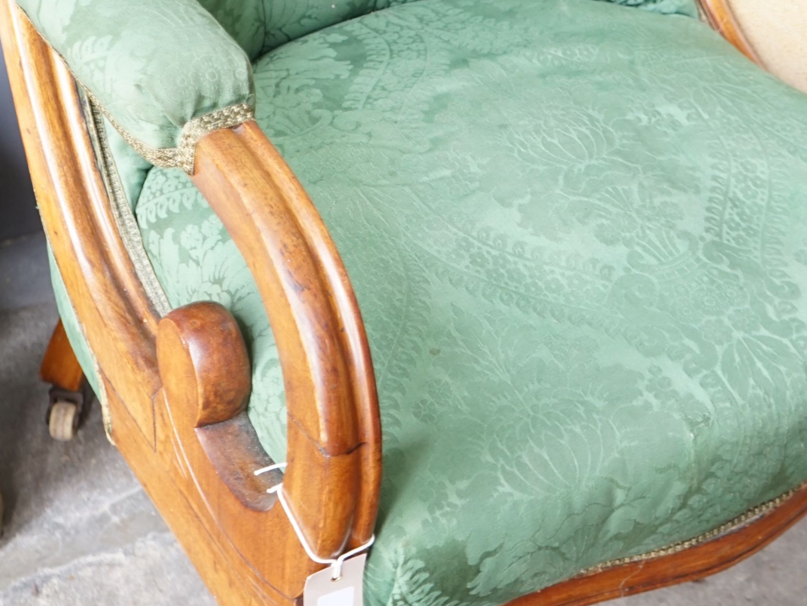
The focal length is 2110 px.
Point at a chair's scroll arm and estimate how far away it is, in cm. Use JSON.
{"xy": [305, 336], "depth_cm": 124.2}
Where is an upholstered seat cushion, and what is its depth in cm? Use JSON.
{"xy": [599, 284], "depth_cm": 146.2}
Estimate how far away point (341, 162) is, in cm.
156.0
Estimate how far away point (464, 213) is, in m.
1.509
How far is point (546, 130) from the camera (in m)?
1.606
